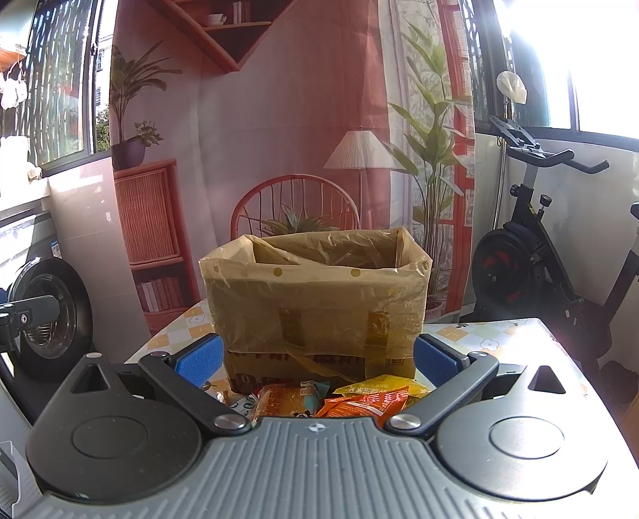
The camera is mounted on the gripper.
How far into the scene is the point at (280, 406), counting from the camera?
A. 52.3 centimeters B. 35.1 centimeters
B. 35.1 centimeters

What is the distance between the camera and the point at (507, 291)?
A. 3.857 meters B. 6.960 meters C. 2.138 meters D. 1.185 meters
D. 1.185 meters

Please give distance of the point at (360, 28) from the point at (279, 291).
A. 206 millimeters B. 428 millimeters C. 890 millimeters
C. 890 millimeters

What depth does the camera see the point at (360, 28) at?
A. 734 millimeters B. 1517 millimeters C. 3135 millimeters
A. 734 millimeters

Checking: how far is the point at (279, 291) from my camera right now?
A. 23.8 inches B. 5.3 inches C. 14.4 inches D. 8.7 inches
C. 14.4 inches

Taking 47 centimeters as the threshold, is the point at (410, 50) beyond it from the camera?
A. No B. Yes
B. Yes

